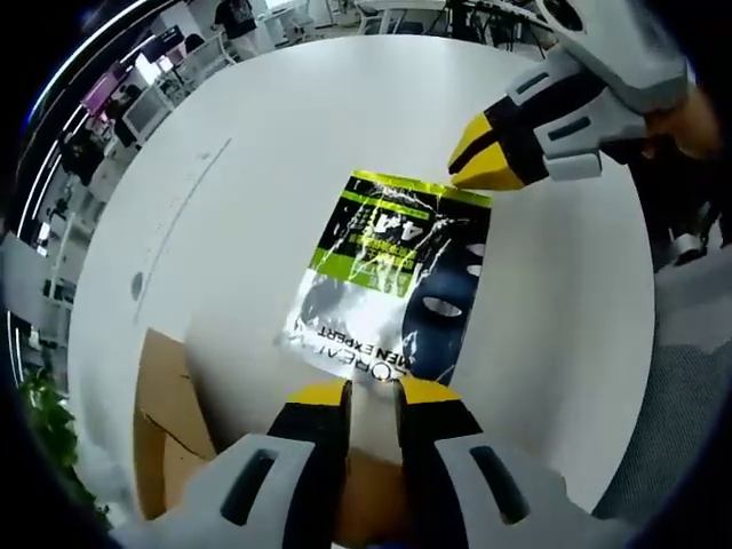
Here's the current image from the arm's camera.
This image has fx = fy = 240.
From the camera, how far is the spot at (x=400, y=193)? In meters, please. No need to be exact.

That's 0.19 m.

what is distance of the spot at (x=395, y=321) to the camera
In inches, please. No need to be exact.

About 6 in.

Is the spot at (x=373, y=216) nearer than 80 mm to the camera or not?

No.

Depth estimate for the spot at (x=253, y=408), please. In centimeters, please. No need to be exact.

The camera is 15 cm from the spot at (x=253, y=408).

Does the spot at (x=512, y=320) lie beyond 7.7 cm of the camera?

Yes.

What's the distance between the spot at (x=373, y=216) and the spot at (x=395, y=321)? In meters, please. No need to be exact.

That's roughly 0.08 m.

